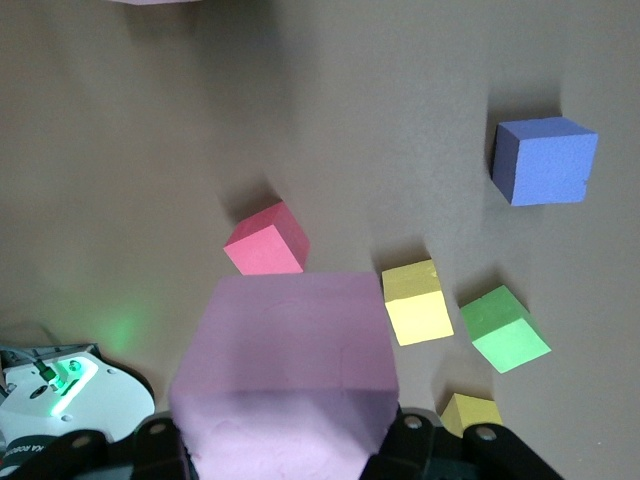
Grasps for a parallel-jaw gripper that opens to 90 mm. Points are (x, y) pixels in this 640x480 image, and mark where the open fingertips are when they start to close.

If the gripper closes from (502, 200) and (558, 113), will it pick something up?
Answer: Yes

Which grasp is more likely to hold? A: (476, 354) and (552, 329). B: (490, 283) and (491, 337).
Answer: A

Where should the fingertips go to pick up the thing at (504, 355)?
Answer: [[467, 339], [531, 303]]

